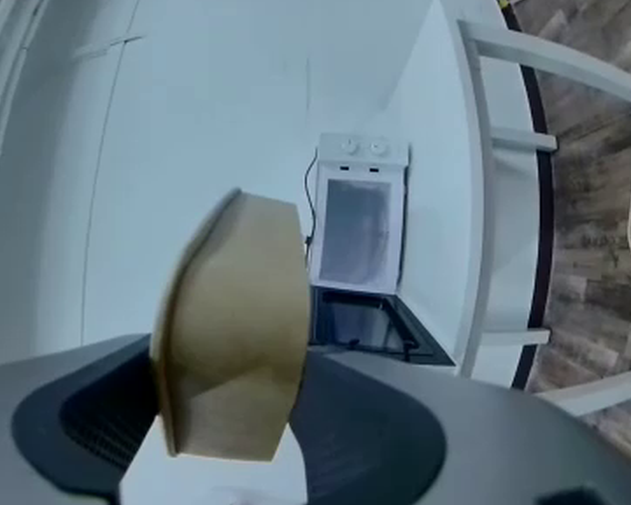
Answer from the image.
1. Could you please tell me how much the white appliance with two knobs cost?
I'm sorry, but its price can't be told from the photo.
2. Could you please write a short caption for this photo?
Gripper holding a tan object above a white surface
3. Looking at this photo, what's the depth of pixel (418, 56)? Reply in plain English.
Pixel (418, 56) lies at roughly 669 millimeters from the camera.
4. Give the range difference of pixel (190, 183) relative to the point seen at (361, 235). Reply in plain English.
The depth of pixel (190, 183) exceeds that of the point seen at (361, 235) by 302 millimeters.
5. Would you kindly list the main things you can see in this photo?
Gripper fingers, tan object, white appliance with knobs, black tray-like item, cable, white railing, wood-look floor
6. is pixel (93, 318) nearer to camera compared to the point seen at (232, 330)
no
